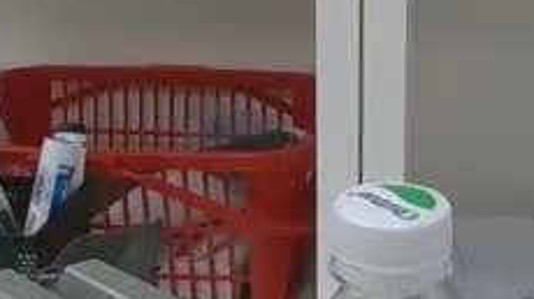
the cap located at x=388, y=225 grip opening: 0.030 m
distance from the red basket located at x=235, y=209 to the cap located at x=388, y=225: 0.244 m
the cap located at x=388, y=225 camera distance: 0.229 m
